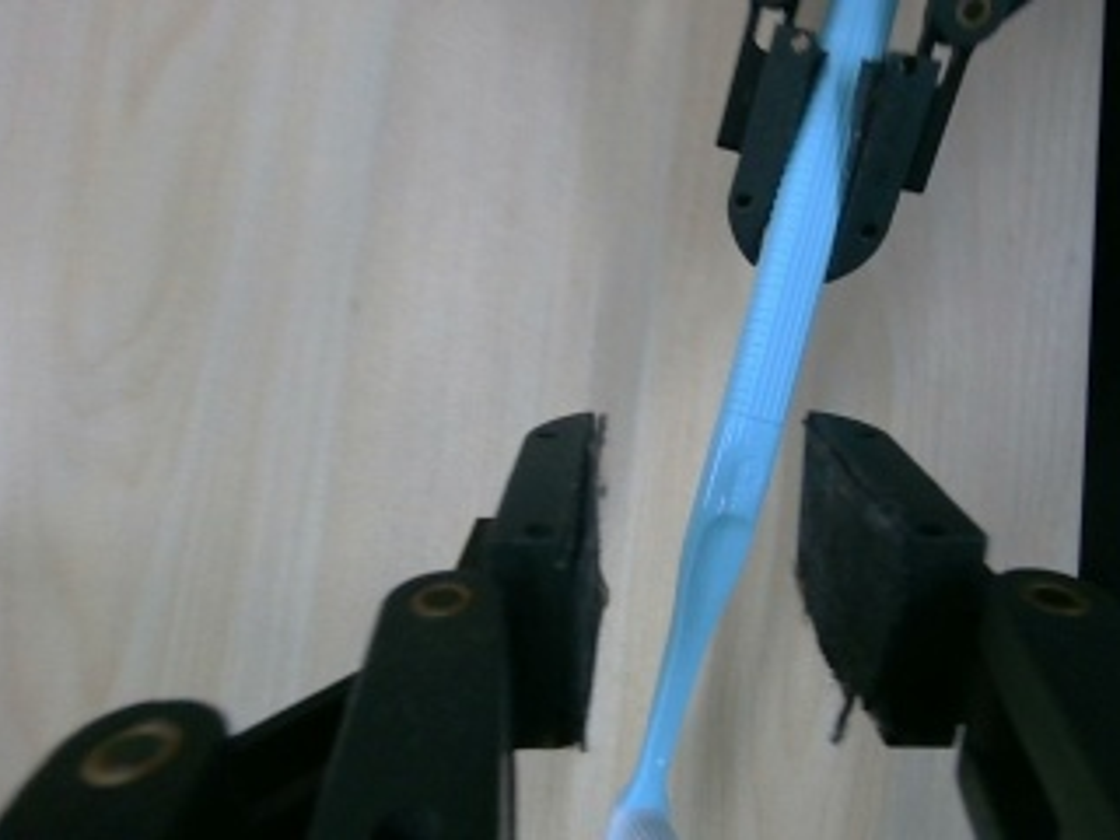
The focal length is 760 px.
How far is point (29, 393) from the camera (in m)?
0.20
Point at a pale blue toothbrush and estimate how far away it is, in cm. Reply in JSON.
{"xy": [698, 610], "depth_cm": 12.2}
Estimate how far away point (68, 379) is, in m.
0.20
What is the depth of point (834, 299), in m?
0.19
